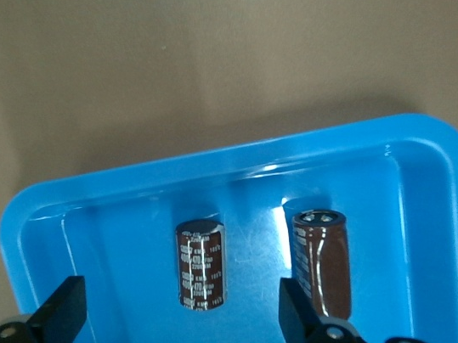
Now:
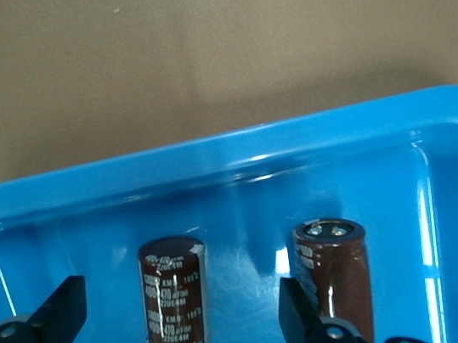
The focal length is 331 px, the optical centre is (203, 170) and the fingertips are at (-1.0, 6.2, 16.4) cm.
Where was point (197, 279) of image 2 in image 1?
[219, 250]
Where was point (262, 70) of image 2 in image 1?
[273, 94]
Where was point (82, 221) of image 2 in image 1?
[133, 203]
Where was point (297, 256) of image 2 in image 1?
[295, 236]
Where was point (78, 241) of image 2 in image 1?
[129, 219]
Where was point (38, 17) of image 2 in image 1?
[105, 51]
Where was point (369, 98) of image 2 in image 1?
[350, 121]
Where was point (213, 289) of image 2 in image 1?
[229, 262]
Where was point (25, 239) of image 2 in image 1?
[89, 216]
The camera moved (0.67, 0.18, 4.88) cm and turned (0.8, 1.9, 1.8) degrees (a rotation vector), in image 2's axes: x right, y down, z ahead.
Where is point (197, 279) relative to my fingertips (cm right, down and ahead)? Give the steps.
Match in image 1: (219, 250)
Lens distortion: small
Corrected for the turn = (219, 250) rotated by (-0.8, -1.9, -1.8) degrees = (211, 254)
Shift in y = 254 − 279 = -25 px
Pixels from centre = 254 − 170 = 84 px
Depth = (focal length × move down − pixels from centre × move ahead) / shift = (331 × 0.18 − 84 × 4.88) / (-25) = (59.58 − 409.92) / (-25) = -350.34 / (-25) = 14.0 cm
Right of the camera = (x − centre x) × depth / focal length = (197 − 203) × 14.0 / 331 = -0.3 cm
Down from the camera = (y − centre y) × depth / focal length = (279 − 170) × 14.0 / 331 = 4.6 cm
Offset = (right, down, depth) − fingertips = (-0.3, 4.6, 14.0) − (-1.0, 6.2, 16.4) = (0.7, -1.6, -2.4) cm
If I closed now, would that point be between the fingertips? maybe
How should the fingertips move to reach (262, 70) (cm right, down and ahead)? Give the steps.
Match in image 1: (273, 94)
Lens distortion: small
Corrected for the turn = (273, 94) rotated by (-0.8, -1.9, -1.8) degrees = (259, 97)
Shift in y = 97 − 70 = 27 px
Pixels from centre = 97 − 170 = -73 px
Depth = (focal length × move down − pixels from centre × move ahead) / shift = (331 × 0.18 − (-73) × 4.88) / 27 = (59.58 − (-356.24)) / 27 = 415.82 / 27 = 15.4 cm
Right of the camera = (x − centre x) × depth / focal length = (262 − 203) × 15.4 / 331 = 2.7 cm
Down from the camera = (y − centre y) × depth / focal length = (70 − 170) × 15.4 / 331 = -4.7 cm
Offset = (right, down, depth) − fingertips = (2.7, -4.7, 15.4) − (-1.0, 6.2, 16.4) = (3.7, -10.9, -1.0) cm
If I closed now, would that point be between the fingertips? no
